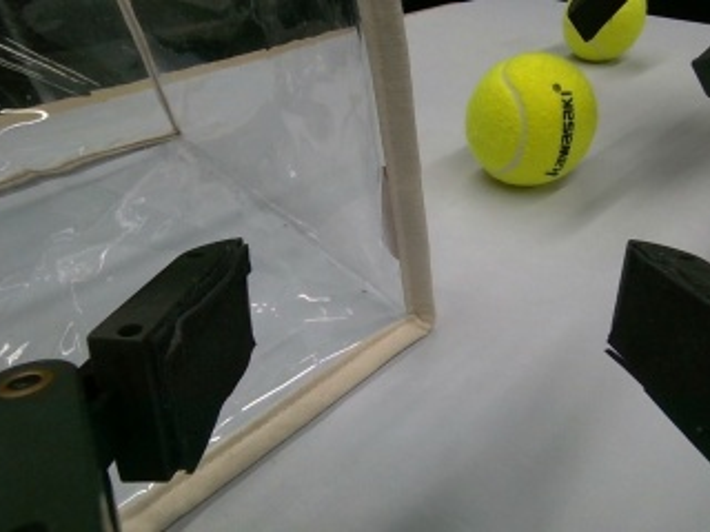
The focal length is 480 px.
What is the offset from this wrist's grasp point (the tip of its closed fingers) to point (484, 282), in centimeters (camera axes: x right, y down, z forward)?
(3.6, 0.5, 9.3)

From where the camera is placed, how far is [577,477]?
0.136 metres

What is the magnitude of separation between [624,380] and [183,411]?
14.7 centimetres

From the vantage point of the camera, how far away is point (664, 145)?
288 mm

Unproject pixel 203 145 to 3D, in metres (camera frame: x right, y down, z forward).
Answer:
(-0.096, -0.077, 0.317)

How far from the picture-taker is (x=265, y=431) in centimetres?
15.7

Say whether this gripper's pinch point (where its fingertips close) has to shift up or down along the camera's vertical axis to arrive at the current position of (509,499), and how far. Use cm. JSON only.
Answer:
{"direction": "down", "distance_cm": 6.5}

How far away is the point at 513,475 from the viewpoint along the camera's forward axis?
13.8 cm

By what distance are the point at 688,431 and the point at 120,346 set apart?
9.3 centimetres

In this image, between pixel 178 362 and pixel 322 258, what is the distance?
0.497 feet

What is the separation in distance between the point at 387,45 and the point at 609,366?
131mm

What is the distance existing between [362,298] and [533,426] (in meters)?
0.084

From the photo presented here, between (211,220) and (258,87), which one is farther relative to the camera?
(211,220)

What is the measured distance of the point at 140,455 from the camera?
7.4cm

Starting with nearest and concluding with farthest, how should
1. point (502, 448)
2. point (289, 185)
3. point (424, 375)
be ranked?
point (502, 448) < point (424, 375) < point (289, 185)

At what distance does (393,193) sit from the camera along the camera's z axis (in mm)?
159

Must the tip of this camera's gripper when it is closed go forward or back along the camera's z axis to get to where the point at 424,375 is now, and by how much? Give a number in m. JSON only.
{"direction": "forward", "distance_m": 0.059}

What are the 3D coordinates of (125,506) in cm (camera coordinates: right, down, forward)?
(-6.5, 6.9, 14.4)

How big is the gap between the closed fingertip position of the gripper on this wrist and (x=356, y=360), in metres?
0.074

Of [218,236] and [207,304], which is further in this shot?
[218,236]

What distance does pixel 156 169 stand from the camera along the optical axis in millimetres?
304

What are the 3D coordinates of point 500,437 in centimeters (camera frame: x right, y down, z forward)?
(4.6, 5.4, 14.8)

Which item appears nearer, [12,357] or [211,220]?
[12,357]

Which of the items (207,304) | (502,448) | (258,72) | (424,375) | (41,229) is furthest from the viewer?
(41,229)

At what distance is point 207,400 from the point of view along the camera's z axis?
8.3 centimetres

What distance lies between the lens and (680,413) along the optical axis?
0.080m

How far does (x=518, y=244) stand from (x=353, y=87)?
0.111 meters
